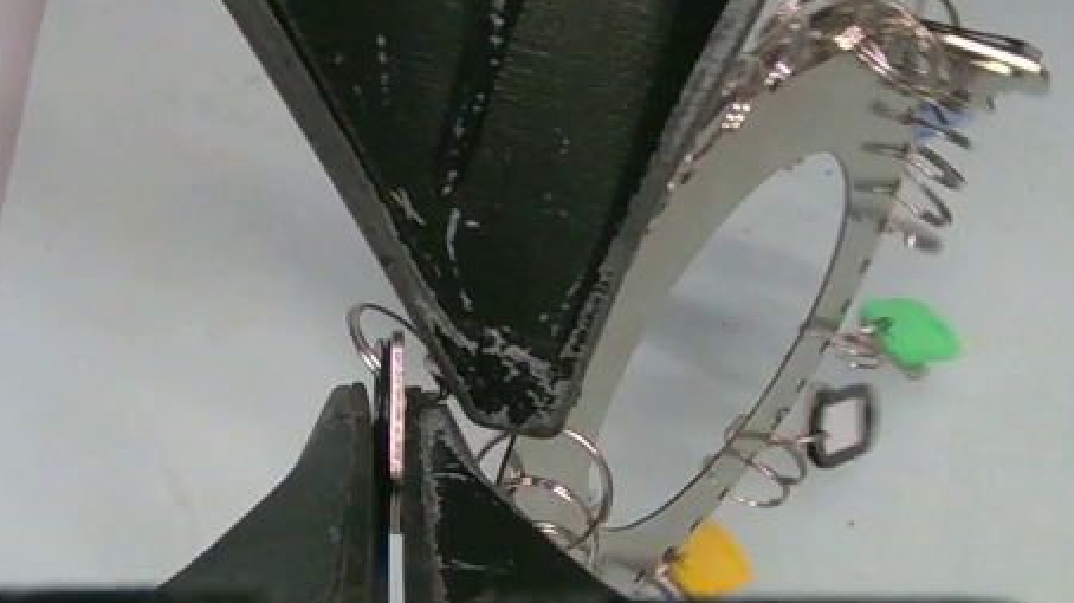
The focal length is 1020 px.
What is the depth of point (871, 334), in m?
0.361
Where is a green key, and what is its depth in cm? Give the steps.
Location: (919, 339)
Edge pixels: (886, 298), (936, 362)
Size in pixels = √((936 - 886)² + (362 - 298)²) = 81 px
Physical size ≈ 2.7 cm
Distance = focal length × physical size / size in pixels = 1020 × 2.7 / 81 = 34.0 cm
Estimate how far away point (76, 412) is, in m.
0.618
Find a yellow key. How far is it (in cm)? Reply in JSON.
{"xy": [710, 573], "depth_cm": 39.3}
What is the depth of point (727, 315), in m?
0.393
